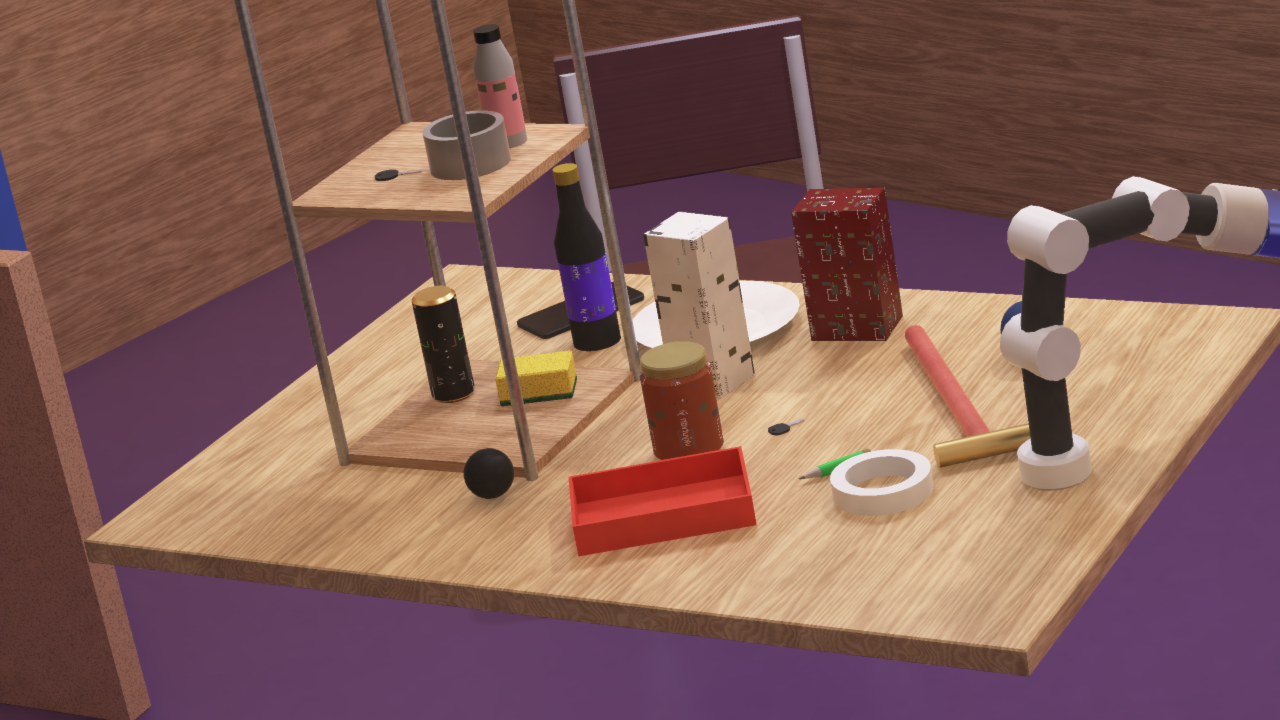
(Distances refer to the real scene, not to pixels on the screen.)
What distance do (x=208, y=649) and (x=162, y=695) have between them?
0.152m

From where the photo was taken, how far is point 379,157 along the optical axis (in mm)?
3528

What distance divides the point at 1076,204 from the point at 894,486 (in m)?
3.113

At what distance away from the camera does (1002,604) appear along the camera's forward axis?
2989 mm

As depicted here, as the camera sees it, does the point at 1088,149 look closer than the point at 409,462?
No

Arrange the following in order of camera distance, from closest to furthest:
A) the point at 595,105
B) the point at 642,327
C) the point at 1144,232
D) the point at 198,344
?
the point at 1144,232, the point at 642,327, the point at 595,105, the point at 198,344

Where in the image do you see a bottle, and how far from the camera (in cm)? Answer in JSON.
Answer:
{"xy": [583, 267], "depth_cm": 369.5}

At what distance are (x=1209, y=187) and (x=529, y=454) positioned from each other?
80.8 centimetres

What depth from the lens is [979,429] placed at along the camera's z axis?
3298 mm

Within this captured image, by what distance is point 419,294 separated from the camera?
360.4cm

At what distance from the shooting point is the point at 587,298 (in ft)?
12.176

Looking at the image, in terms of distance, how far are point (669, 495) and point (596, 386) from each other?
1.027 feet

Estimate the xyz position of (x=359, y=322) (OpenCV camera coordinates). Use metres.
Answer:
(-0.596, -0.080, 6.452)

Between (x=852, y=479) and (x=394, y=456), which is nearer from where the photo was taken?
(x=852, y=479)

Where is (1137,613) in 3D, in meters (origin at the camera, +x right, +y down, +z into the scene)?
(0.782, 0.399, 4.777)

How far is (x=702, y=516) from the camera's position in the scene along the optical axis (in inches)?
127.03

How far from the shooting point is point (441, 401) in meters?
3.632

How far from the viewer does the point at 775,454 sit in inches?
133.28
